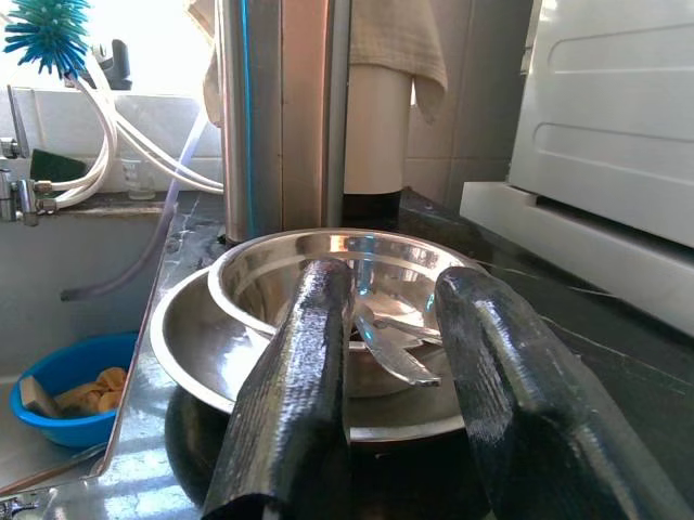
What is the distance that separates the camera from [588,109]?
0.423 meters

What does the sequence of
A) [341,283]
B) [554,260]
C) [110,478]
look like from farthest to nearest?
1. [554,260]
2. [110,478]
3. [341,283]

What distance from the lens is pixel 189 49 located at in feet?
1.772

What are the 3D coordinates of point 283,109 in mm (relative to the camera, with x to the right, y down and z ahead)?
(-53, -120, 350)

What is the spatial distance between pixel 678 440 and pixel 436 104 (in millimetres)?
401

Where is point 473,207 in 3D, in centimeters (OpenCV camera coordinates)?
(17.8, -7.1, 61.8)

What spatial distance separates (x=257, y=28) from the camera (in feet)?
1.066

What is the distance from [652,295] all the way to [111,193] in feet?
1.950

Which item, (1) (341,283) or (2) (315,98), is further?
(2) (315,98)

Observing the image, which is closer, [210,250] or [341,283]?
[341,283]

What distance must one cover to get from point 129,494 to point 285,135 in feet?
0.905

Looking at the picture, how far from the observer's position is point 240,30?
32.6 centimetres

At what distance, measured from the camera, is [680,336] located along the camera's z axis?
0.302 metres

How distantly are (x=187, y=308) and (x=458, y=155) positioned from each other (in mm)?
570

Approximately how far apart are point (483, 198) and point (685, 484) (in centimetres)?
45.3

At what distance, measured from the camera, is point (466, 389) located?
78 millimetres

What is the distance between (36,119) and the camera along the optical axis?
1.612ft

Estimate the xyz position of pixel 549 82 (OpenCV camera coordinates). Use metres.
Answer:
(0.218, -0.190, 0.466)

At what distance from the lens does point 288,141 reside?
0.359 metres

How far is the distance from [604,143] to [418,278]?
0.927 feet

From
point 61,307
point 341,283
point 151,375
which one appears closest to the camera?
point 341,283

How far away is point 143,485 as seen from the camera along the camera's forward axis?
15.9 centimetres

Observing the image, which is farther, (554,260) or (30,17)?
(554,260)
